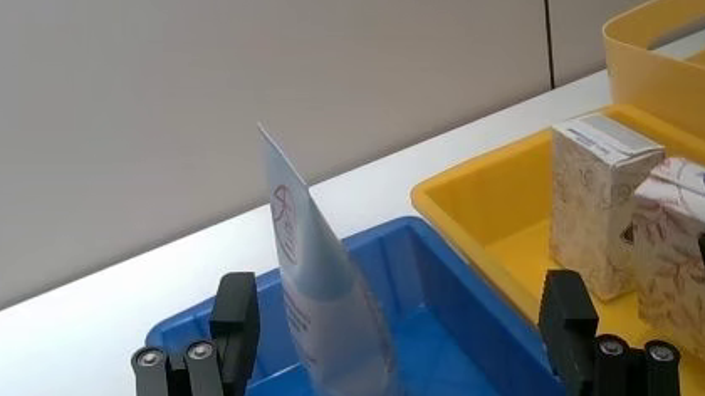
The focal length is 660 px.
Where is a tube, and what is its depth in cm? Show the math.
Pixel: (328, 304)
Opposite edges: (284, 296), (355, 265)
Apparent span = √((355 - 284)² + (296 - 265)²) = 77 px
Actual span ≈ 3.3 cm
Distance from the camera = focal length × actual span / apparent span = 660 × 3.3 / 77 = 28.3 cm
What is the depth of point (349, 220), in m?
0.517
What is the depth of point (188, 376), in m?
0.152
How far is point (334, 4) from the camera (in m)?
0.508
